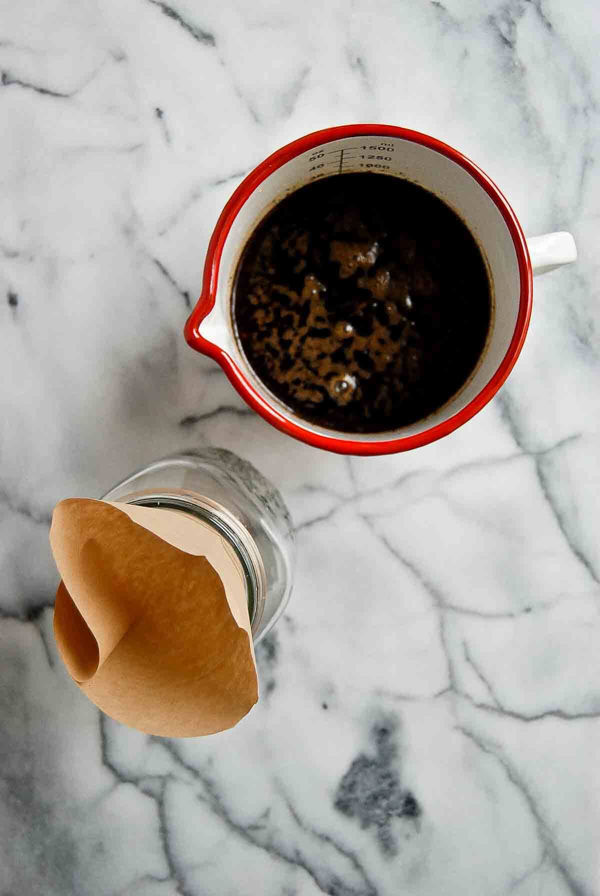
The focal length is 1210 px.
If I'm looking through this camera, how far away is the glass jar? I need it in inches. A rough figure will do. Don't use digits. Twenty-four inches.
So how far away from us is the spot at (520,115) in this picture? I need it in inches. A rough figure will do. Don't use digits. Twenty-seven inches.
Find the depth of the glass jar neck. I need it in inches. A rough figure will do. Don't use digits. Twenty-four inches.
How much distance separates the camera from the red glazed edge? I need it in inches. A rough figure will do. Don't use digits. Twenty-three inches.
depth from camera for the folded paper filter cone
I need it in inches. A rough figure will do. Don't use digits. Twenty-two inches.
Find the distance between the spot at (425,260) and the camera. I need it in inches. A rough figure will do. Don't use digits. Twenty-four inches.
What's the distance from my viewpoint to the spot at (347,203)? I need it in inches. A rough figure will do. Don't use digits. Twenty-four inches.
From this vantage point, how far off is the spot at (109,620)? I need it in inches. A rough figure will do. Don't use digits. Twenty-one inches.
